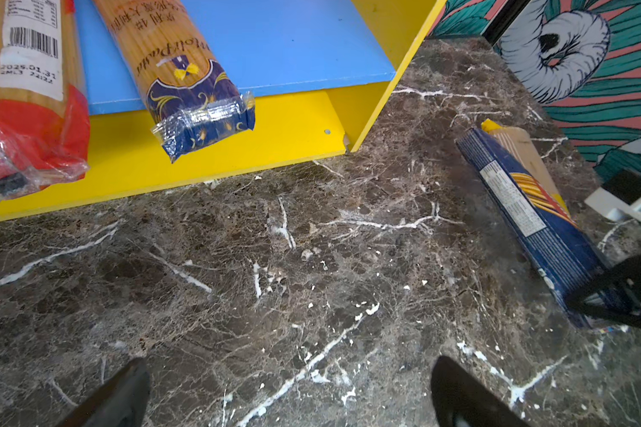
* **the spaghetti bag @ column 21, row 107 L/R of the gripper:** Left
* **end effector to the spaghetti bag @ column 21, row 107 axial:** 5.2 in
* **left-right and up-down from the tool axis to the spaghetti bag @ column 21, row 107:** Left by 6.6 in, up by 2.3 in
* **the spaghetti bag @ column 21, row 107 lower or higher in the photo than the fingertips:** Higher
